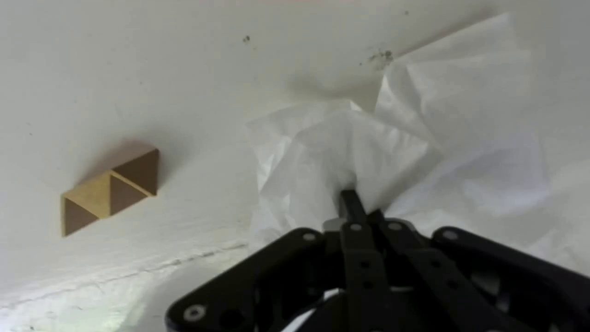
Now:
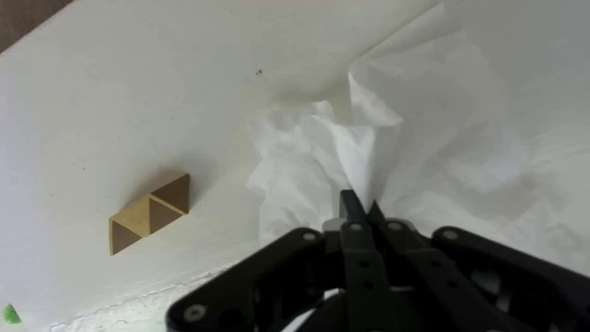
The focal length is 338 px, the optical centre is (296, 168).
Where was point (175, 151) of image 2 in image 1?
[143, 121]
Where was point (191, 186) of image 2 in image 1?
[161, 163]
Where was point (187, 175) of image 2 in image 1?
[156, 150]
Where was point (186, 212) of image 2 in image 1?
[153, 193]
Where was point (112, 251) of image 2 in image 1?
[64, 233]
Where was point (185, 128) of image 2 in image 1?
[156, 96]
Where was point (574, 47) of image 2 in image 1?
out of view
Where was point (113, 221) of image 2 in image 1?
[66, 198]
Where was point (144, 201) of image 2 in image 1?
[105, 178]
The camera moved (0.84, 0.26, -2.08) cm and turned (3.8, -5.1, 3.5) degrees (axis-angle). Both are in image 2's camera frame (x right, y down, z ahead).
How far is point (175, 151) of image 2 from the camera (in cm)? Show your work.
Same point in image 1: (143, 121)
Lens distortion: small
Without the rotation = (143, 121) rotated by (-3.8, 5.1, -3.5) degrees = (177, 153)
Shift in x = 177 - 175 = 2 px, too small to triangulate
Depth by eye ~ 20.0 cm
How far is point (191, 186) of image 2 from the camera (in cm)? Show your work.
Same point in image 1: (161, 163)
Lens distortion: small
Without the rotation = (161, 163) rotated by (-3.8, 5.1, -3.5) degrees = (195, 192)
Shift in y = 192 - 186 = 6 px, too small to triangulate
Depth by eye ~ 20.4 cm
